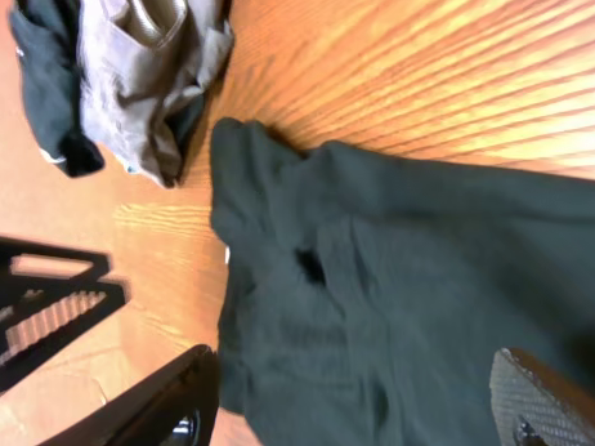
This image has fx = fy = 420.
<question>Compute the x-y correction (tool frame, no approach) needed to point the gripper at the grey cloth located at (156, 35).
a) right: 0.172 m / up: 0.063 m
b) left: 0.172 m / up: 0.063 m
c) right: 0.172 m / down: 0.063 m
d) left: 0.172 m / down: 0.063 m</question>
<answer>b</answer>
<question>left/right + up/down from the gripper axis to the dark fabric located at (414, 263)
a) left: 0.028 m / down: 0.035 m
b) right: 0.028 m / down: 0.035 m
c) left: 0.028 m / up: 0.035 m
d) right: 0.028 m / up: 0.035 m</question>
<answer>b</answer>
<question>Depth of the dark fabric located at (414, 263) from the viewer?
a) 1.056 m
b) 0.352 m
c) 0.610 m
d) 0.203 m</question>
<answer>d</answer>
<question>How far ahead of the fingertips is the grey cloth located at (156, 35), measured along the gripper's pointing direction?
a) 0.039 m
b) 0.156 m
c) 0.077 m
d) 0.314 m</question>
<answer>d</answer>
